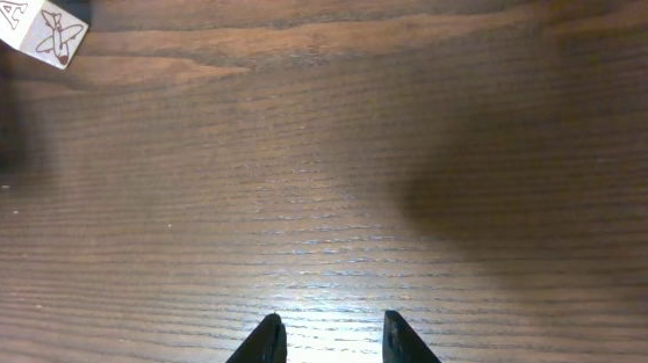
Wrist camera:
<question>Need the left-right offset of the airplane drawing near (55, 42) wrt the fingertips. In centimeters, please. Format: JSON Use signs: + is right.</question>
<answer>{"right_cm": -15.0}</answer>
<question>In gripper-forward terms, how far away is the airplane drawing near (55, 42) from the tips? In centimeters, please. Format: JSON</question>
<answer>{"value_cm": 15.1}</answer>
